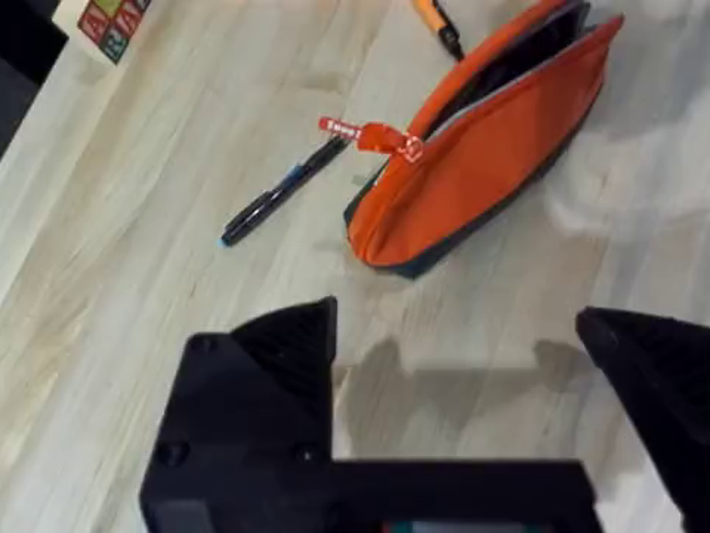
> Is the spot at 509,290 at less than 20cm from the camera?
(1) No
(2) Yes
(1) No
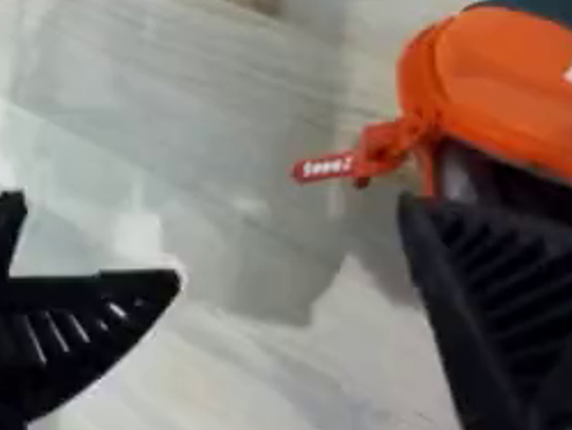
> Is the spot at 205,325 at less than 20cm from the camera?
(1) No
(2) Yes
(1) No
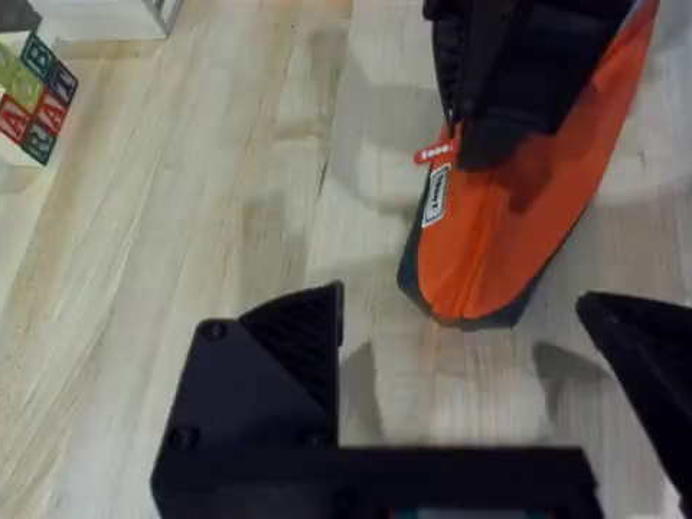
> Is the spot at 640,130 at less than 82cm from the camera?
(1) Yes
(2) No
(1) Yes
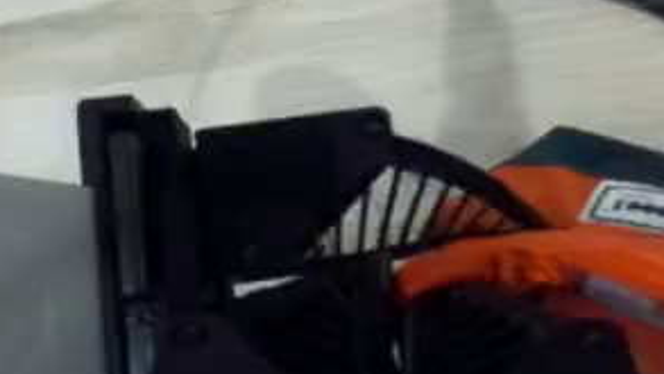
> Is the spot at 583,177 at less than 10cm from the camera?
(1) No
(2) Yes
(1) No
